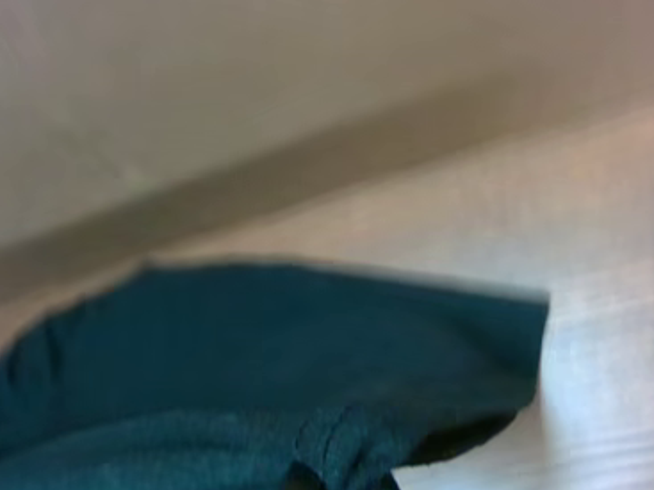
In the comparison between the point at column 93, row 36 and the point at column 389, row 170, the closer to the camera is the point at column 93, row 36.
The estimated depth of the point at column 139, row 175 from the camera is 0.468m.
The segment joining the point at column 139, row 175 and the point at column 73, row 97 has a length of 0.105m.
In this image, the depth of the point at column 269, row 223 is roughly 0.559m.
